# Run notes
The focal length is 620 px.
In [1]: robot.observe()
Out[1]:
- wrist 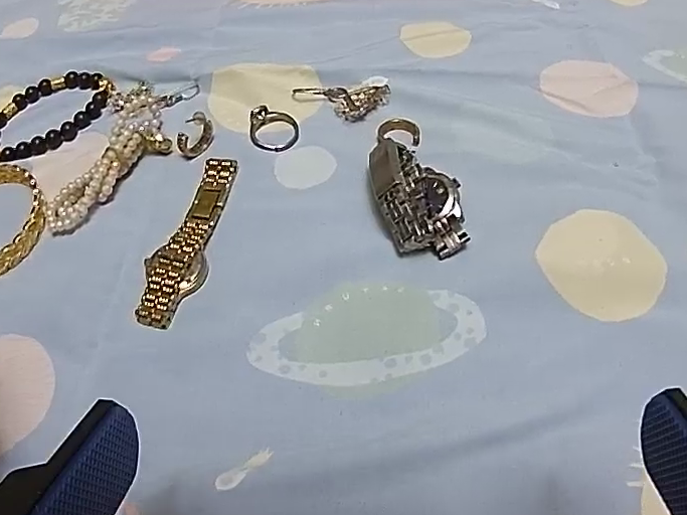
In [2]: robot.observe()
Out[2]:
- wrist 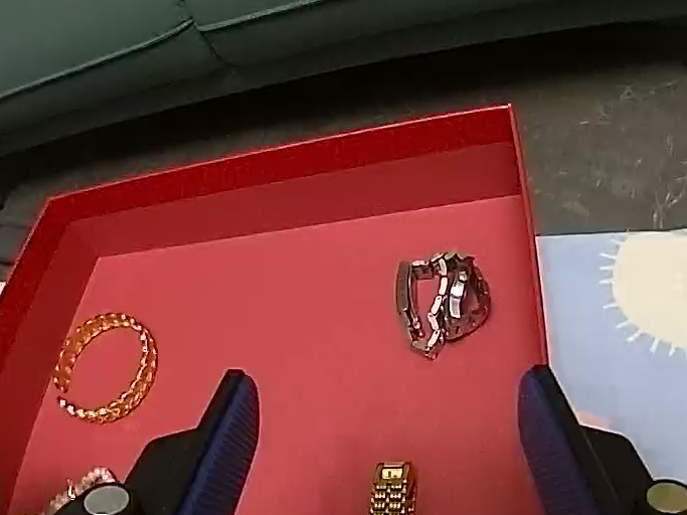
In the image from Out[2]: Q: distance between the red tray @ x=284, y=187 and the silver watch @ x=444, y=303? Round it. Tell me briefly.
About 0.09 m apart.
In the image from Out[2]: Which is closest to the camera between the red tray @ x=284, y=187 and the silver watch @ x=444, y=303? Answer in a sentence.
The silver watch is closer to the camera.
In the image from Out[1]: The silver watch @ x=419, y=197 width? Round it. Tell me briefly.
Around 0.03 m, I'd say.
